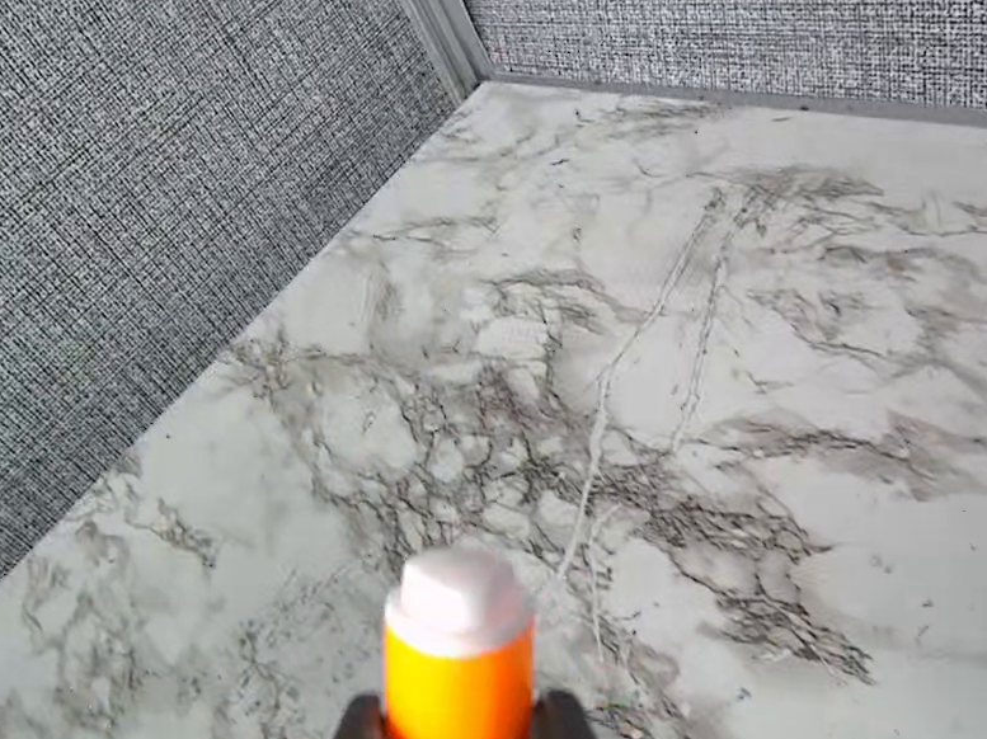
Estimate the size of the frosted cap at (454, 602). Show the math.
True size ≈ 1.4 cm
Opposite edges: (386, 602), (526, 602)
Size in pixels = 526 - 386 = 140 px
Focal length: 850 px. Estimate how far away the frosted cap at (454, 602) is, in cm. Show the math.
Distance from the camera = focal length · true size / size in pixels = 850 · 1.4 / 140 = 8.5 cm
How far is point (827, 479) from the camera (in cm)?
40.6
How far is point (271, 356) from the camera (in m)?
0.700
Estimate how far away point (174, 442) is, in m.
0.678
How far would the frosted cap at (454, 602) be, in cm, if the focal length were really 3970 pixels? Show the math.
Distance from the camera = focal length · true size / size in pixels = 3970 · 1.4 / 140 = 39.7 cm
